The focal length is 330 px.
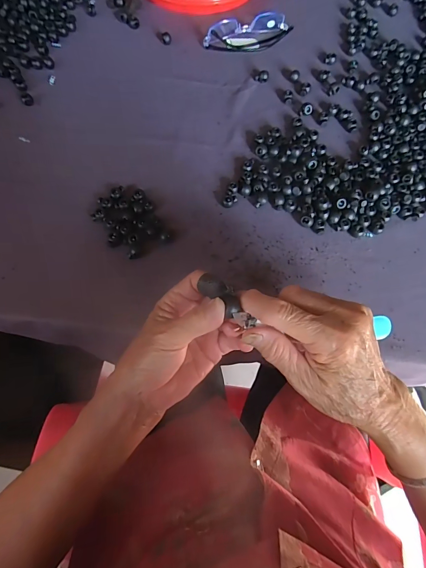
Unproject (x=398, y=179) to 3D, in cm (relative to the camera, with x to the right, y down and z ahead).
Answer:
(23.7, -13.3, 42.0)

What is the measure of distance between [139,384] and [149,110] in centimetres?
38.5

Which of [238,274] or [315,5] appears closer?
[238,274]

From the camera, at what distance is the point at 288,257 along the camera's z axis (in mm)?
390

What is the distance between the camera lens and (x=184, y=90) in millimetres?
479

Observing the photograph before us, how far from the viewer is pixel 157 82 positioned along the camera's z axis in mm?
481

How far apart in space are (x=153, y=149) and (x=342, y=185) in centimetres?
25.1

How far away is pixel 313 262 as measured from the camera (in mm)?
389

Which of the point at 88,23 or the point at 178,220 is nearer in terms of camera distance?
the point at 178,220

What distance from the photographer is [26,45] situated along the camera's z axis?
1.629 feet

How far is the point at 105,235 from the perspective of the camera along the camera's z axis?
385 millimetres

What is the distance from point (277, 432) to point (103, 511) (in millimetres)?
197

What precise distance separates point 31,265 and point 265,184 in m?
0.30

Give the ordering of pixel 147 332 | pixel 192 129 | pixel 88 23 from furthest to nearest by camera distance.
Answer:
pixel 88 23 → pixel 192 129 → pixel 147 332

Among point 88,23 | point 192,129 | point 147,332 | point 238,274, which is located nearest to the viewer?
point 147,332

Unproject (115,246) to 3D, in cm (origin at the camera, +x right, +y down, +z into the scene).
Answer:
(-11.5, -4.4, 38.5)

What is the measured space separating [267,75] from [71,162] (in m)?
0.31

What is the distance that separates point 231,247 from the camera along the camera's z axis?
0.39 metres

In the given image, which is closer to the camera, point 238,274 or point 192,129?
point 238,274

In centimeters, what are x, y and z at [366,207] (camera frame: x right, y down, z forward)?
(19.0, -9.5, 40.5)

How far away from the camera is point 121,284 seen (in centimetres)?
38.4

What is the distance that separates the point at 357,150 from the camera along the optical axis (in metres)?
0.45

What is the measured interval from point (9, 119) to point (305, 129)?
0.41m
